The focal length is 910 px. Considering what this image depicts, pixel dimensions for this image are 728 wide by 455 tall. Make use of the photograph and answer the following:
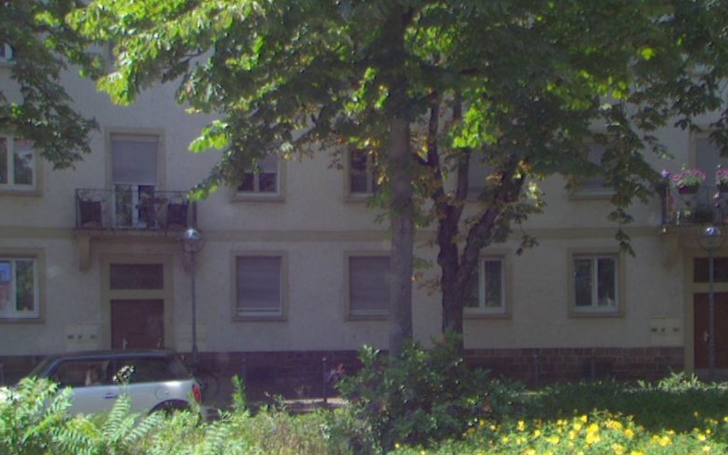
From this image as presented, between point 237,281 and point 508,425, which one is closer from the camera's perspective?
point 508,425

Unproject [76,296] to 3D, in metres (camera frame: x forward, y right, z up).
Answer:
(22.56, -7.27, -1.66)

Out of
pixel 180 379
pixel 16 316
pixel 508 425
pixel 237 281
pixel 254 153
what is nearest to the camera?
pixel 508 425

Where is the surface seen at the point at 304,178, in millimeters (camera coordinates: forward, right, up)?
(24379, -1601, 1222)

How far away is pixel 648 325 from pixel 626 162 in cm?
580

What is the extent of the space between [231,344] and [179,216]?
3.47m

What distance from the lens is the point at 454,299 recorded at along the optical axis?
68.9ft

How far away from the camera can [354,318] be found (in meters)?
24.1

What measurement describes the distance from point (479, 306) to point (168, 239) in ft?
27.7

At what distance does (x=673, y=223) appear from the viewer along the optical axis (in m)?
24.0

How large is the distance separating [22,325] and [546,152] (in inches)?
651

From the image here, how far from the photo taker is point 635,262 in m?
24.5

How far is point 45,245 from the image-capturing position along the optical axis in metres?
22.4

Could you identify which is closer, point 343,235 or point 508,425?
point 508,425

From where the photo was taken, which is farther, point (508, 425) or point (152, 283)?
point (152, 283)

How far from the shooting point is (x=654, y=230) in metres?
24.6

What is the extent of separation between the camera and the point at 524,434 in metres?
6.36

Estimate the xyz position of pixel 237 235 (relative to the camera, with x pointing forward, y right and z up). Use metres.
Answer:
(23.86, -3.33, -0.21)

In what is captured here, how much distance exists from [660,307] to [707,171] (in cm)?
363

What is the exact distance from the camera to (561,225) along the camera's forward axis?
81.2ft

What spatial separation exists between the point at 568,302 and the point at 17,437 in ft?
60.7

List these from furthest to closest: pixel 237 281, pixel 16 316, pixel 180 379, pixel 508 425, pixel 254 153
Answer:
pixel 237 281, pixel 16 316, pixel 180 379, pixel 254 153, pixel 508 425

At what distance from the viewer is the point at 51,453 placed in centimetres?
785
